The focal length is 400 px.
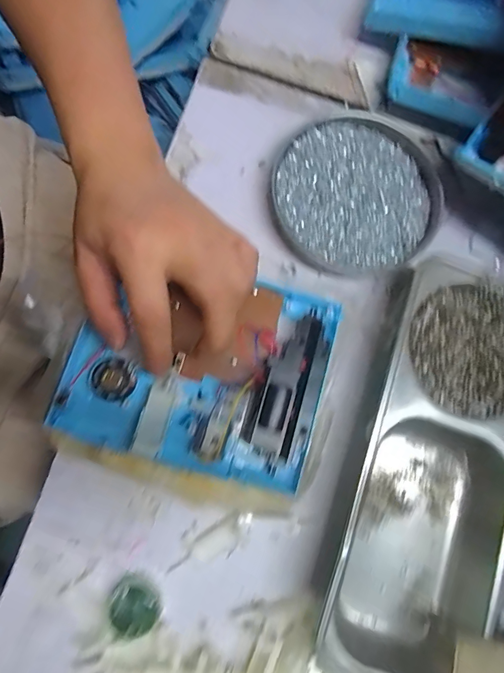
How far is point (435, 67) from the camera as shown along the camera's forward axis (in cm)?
34.1

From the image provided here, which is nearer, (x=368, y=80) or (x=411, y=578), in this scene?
(x=411, y=578)

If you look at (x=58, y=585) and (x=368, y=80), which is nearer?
(x=58, y=585)

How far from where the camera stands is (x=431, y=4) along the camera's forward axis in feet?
1.061

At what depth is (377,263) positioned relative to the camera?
0.324 m

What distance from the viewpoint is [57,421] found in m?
0.249

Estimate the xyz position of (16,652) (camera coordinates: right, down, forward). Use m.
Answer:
(-0.150, 0.202, 0.258)

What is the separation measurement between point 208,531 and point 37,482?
0.166 m

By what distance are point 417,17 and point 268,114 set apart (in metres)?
0.137

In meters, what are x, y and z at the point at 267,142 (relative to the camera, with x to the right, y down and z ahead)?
(0.013, -0.168, 0.349)

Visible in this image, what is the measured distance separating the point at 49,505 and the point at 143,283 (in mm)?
171

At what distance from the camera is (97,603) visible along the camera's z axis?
0.875 feet

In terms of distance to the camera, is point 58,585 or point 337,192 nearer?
point 58,585

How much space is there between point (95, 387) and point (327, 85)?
1.049 ft

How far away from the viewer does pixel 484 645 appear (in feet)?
0.853

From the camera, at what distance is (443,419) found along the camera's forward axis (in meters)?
0.281

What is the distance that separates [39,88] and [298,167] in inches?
20.02

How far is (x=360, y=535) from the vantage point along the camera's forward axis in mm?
282

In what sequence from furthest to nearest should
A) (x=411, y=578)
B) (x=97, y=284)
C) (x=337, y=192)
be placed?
(x=337, y=192) > (x=411, y=578) > (x=97, y=284)

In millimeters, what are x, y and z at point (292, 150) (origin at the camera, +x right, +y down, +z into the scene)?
(33, -151, 330)

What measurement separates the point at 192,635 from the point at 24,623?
0.356 feet

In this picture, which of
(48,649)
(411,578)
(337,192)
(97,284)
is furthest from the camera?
(337,192)

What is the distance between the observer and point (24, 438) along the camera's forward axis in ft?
1.106
